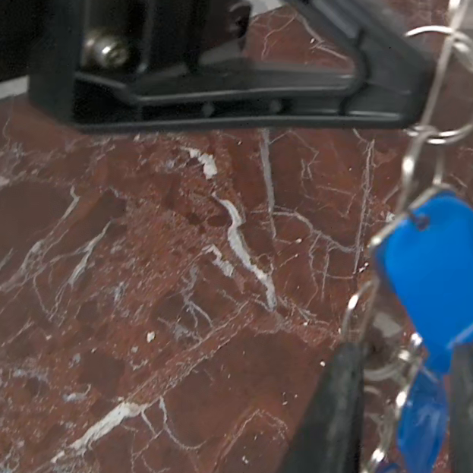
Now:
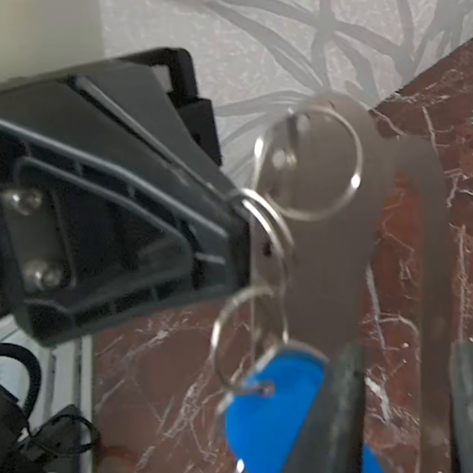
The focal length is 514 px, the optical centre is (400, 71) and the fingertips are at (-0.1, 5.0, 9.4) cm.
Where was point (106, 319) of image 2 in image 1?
[182, 121]
